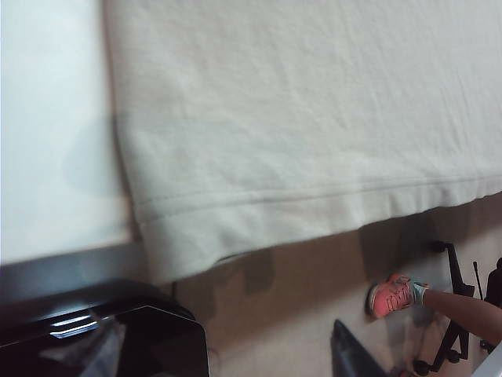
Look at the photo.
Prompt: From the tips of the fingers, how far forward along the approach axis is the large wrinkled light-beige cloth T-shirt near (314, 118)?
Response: Roughly 10.9cm ahead of the tips.

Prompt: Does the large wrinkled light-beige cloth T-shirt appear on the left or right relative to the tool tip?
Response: Right!

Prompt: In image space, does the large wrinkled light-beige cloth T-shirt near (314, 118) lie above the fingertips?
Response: Yes.

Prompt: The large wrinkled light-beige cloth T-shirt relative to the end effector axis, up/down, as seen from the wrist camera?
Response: 2.4cm up in the tool frame.

